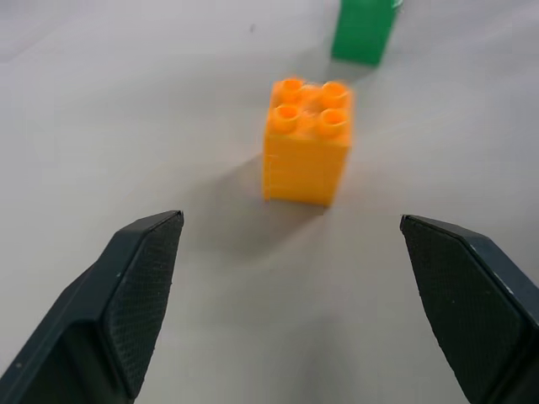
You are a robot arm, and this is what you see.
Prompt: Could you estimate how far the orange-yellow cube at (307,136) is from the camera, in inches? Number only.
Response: 4.6

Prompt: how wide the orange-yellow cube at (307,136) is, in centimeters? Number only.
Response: 3.0

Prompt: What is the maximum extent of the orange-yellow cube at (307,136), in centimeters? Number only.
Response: 4.8

